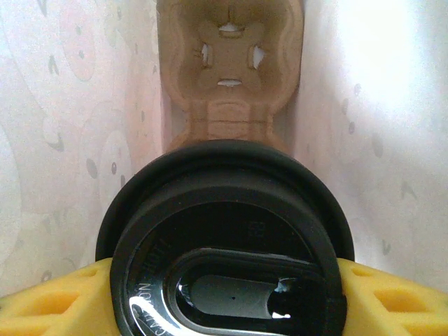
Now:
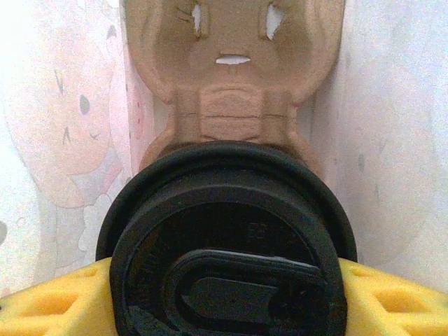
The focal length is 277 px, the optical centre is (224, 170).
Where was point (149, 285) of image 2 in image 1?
moved
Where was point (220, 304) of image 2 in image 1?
moved
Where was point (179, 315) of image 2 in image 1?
moved
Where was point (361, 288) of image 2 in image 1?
on the gripper
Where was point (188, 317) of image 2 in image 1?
moved
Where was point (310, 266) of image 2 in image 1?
moved
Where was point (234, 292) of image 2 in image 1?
moved
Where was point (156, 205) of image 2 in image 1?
on the gripper
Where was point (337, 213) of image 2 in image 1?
on the gripper
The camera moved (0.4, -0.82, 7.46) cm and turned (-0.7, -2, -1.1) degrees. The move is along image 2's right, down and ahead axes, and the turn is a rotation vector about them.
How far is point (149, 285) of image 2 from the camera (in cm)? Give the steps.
In image 1: it moved, so can't triangulate
Estimated depth ≈ 8.0 cm
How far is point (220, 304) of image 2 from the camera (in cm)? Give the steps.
In image 1: it moved, so can't triangulate
Estimated depth ≈ 8.1 cm
